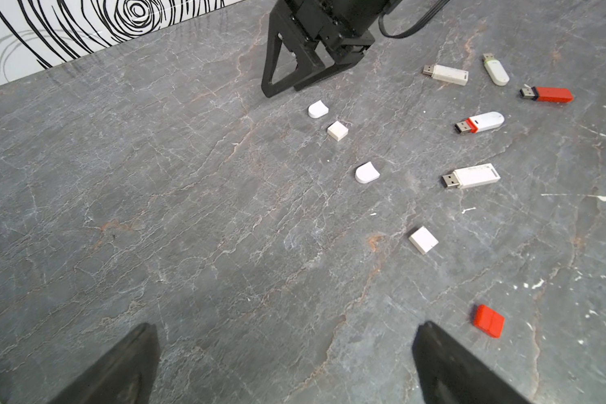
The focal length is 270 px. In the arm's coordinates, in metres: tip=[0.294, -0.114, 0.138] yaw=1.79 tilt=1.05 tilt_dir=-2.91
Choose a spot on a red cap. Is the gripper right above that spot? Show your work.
Red cap: at (489, 320)
Going straight down, the gripper lands at: (289, 354)
Gap right in the image ≈ 0.154 m
Gap up in the image ≈ 0.021 m
Image right, in the arm's axes = (cos(yaw), sin(yaw)) = (cos(1.79), sin(1.79)) = (-0.217, 0.976)
Image up, in the arm's axes = (-sin(yaw), cos(yaw)) = (-0.976, -0.217)
Move = gap right * image right + gap up * image up = 0.154 * (-0.217, 0.976) + 0.021 * (-0.976, -0.217) = (-0.054, 0.146) m
Goal = tip + move = (0.294, -0.114) + (-0.054, 0.146) = (0.240, 0.032) m
Distance to move = sqrt((-0.054)^2 + 0.146^2) = 0.156 m
Lined up (within 0.02 m)? 0.156 >= 0.02, so no
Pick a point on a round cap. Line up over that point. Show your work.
Round cap: at (366, 172)
Going straight down, the gripper lands at: (289, 354)
Gap right in the image ≈ 0.082 m
Gap up in the image ≈ 0.150 m
Image right, in the arm's axes = (cos(yaw), sin(yaw)) = (cos(1.79), sin(1.79)) = (-0.217, 0.976)
Image up, in the arm's axes = (-sin(yaw), cos(yaw)) = (-0.976, -0.217)
Move = gap right * image right + gap up * image up = 0.082 * (-0.217, 0.976) + 0.150 * (-0.976, -0.217) = (-0.164, 0.047) m
Goal = tip + move = (0.294, -0.114) + (-0.164, 0.047) = (0.130, -0.067) m
Distance to move = sqrt((-0.164)^2 + 0.047^2) = 0.171 m
Lined up to begin with (within 0.02 m)? 0.171 >= 0.02, so no
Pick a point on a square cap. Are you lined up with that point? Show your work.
Square cap: at (423, 239)
Going straight down, the gripper lands at: (289, 354)
Gap right in the image ≈ 0.121 m
Gap up in the image ≈ 0.082 m
Image right, in the arm's axes = (cos(yaw), sin(yaw)) = (cos(1.79), sin(1.79)) = (-0.217, 0.976)
Image up, in the arm's axes = (-sin(yaw), cos(yaw)) = (-0.976, -0.217)
Move = gap right * image right + gap up * image up = 0.121 * (-0.217, 0.976) + 0.082 * (-0.976, -0.217) = (-0.106, 0.100) m
Goal = tip + move = (0.294, -0.114) + (-0.106, 0.100) = (0.188, -0.014) m
Distance to move = sqrt((-0.106)^2 + 0.100^2) = 0.146 m
Lined up (within 0.02 m)? 0.146 >= 0.02, so no
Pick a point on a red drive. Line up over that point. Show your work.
Red drive: at (549, 95)
Going straight down, the gripper lands at: (289, 354)
Gap right in the image ≈ 0.314 m
Gap up in the image ≈ 0.249 m
Image right, in the arm's axes = (cos(yaw), sin(yaw)) = (cos(1.79), sin(1.79)) = (-0.217, 0.976)
Image up, in the arm's axes = (-sin(yaw), cos(yaw)) = (-0.976, -0.217)
Move = gap right * image right + gap up * image up = 0.314 * (-0.217, 0.976) + 0.249 * (-0.976, -0.217) = (-0.311, 0.252) m
Goal = tip + move = (0.294, -0.114) + (-0.311, 0.252) = (-0.017, 0.138) m
Distance to move = sqrt((-0.311)^2 + 0.252^2) = 0.400 m
Lined up to begin with (within 0.02 m)? 0.400 >= 0.02, so no
